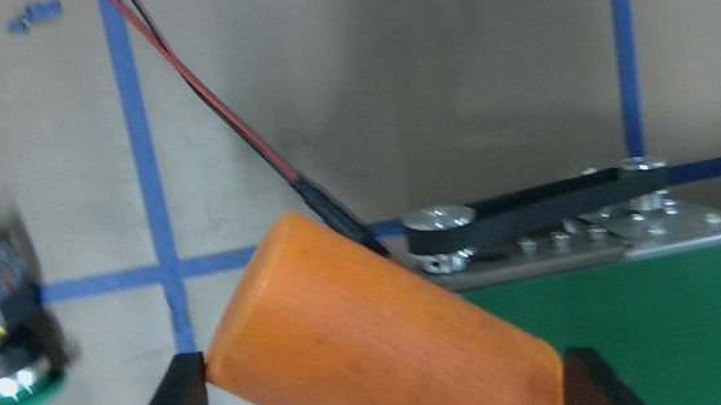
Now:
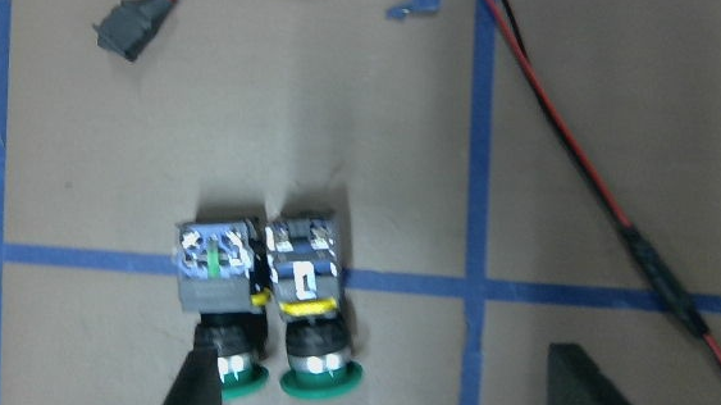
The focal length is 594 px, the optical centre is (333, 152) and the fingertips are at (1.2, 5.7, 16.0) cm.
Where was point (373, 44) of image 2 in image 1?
[4, 61]
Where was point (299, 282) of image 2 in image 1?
out of view
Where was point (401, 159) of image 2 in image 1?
[64, 168]
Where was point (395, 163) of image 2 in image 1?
[59, 173]
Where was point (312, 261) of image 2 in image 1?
out of view
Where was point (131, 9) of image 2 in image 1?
out of view
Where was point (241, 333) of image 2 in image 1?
out of view
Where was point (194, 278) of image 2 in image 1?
out of view
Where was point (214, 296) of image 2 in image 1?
out of view
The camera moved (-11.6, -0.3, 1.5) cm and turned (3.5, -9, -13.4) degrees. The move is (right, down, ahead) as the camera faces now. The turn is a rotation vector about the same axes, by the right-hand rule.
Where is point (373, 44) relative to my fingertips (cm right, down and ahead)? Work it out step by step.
In image 1: (4, 61)
Lens distortion: small
With the camera's turn undone = (4, 61) rotated by (-3.5, 9, 13.4) degrees = (142, 45)
Shift in x = 142 - 373 = -231 px
Pixels from centre = 142 - 333 = -191 px
Depth = (focal length * move right - pixels from centre * move ahead) / shift = (594 * (-11.6) - (-191) * 1.5) / (-231) = (-6890.4 - (-286.5)) / (-231) = -6603.9 / (-231) = 28.6 cm
Right of the camera = (x - centre x) * depth / focal length = (373 - 333) * 28.6 / 594 = 1.9 cm
Down from the camera = (y - centre y) * depth / focal length = (44 - 152) * 28.6 / 594 = -5.2 cm
Offset = (right, down, depth) - fingertips = (1.9, -5.2, 28.6) - (1.2, 5.7, 16.0) = (0.7, -10.9, 12.6) cm
Between the fingers? no
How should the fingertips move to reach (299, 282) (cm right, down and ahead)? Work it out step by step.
In image 1: out of view, so can't triangulate
Depth by eye: about 25.8 cm
Right of the camera = (x - centre x) * depth / focal length = (299 - 333) * 25.8 / 594 = -1.5 cm
Down from the camera = (y - centre y) * depth / focal length = (282 - 152) * 25.8 / 594 = 5.6 cm
Offset = (right, down, depth) - fingertips = (-1.5, 5.6, 25.8) - (1.2, 5.7, 16.0) = (-2.7, -0.1, 9.8) cm
Between the fingers? no
